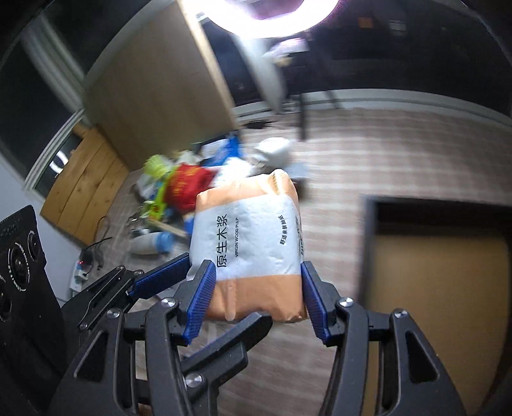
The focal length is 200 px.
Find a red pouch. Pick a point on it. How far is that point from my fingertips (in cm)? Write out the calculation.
Where the fingertips would meet: at (258, 268), depth ≈ 12.9 cm
Red pouch: at (189, 181), depth ≈ 37.3 cm
Ahead = object depth - fingertip depth = 37.3 - 12.9 = 24.4 cm
Right of the fingertips ≈ -13.5 cm
Down from the fingertips ≈ -10.1 cm
Straight-line distance = √(ahead² + right² + down²) = √(24.4² + (-13.5)² + (-10.1)²) = 29.7 cm
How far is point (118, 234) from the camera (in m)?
0.492
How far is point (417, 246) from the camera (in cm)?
19.8
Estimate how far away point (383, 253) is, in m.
0.216
